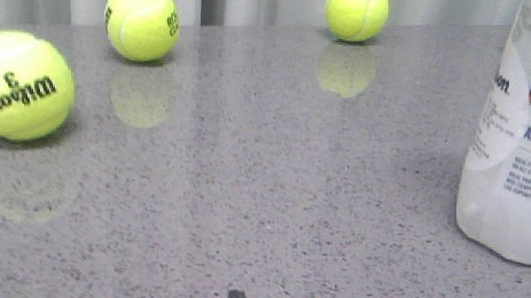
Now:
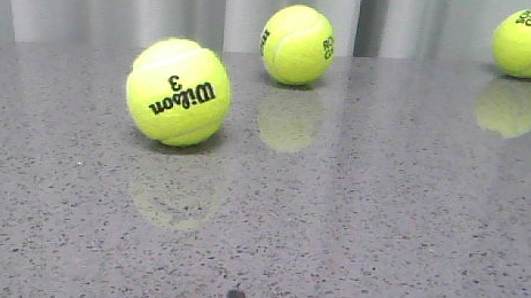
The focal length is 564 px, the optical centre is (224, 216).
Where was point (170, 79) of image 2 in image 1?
[5, 76]
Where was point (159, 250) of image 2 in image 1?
[8, 258]
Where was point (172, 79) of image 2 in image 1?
[7, 76]
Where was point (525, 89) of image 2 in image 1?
[356, 55]
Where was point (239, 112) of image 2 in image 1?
[88, 96]
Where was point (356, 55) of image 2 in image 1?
[203, 24]
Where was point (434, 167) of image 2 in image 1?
[273, 143]
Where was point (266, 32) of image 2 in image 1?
[109, 10]
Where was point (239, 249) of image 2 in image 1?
[91, 247]
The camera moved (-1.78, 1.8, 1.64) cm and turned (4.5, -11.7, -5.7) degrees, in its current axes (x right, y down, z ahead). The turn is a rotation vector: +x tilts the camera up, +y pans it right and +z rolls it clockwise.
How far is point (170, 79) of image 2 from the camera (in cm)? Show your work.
Same point in image 1: (5, 76)
Lens distortion: small
With the camera's turn undone = (5, 76) rotated by (-4.5, 11.7, 5.7) degrees = (143, 114)
Disparity in y = 114 - 79 = 35 px
Pixels from centre = 114 - 216 = -102 px
Depth = (focal length * move down - pixels from centre * move ahead) / disparity = (564 * 1.8 - (-102) * 1.64) / 35 = (1015.2 - (-167.28)) / 35 = 1182.48 / 35 = 33.8 cm
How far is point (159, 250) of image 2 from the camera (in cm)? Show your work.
Same point in image 1: (8, 258)
Lens distortion: small
With the camera's turn undone = (8, 258) rotated by (-4.5, 11.7, 5.7) degrees = (126, 284)
Disparity in y = 284 - 250 = 34 px
Pixels from centre = 284 - 216 = 68 px
Depth = (focal length * move down - pixels from centre * move ahead) / disparity = (564 * 1.8 - 68 * 1.64) / 34 = (1015.2 - 111.52) / 34 = 903.68 / 34 = 26.6 cm
